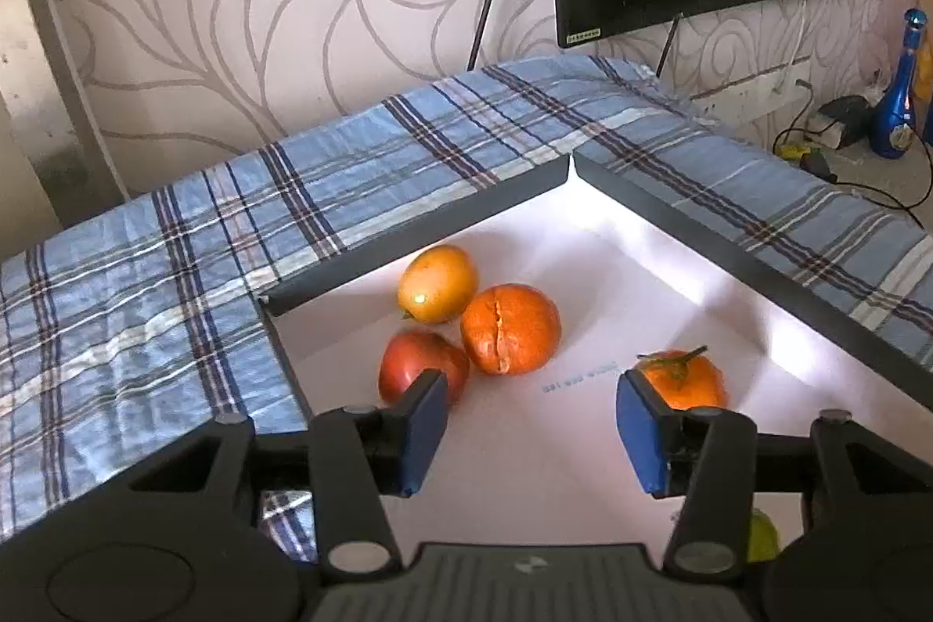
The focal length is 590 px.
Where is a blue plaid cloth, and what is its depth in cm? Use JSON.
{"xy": [119, 333], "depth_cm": 26.8}
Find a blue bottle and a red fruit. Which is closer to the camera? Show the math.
Blue bottle: pixel (893, 135), depth ≈ 98.9 cm
Red fruit: pixel (415, 350), depth ≈ 21.1 cm
Depths: 21.1 < 98.9
Answer: red fruit
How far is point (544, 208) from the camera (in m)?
0.29
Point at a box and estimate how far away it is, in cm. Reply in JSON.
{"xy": [532, 464], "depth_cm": 20.3}
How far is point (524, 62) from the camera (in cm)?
47.0
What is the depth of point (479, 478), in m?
0.20
